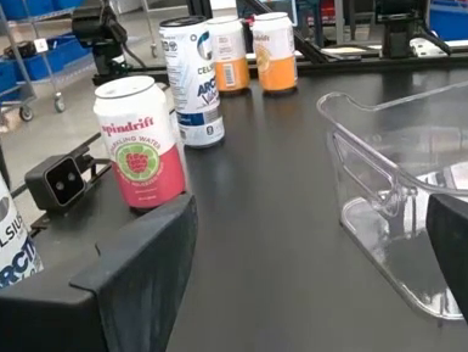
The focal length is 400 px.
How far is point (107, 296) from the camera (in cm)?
6.0
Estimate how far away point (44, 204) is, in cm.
41.2
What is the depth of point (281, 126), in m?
0.55
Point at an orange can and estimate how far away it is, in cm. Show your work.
Pixel: (272, 29)
Endpoints: (270, 14), (279, 91)
Apparent span = √((279 - 270)² + (91 - 14)²) = 78 px
True span ≈ 12.3 cm
Distance = focal length × true span / apparent span = 400 × 12.3 / 78 = 63.1 cm
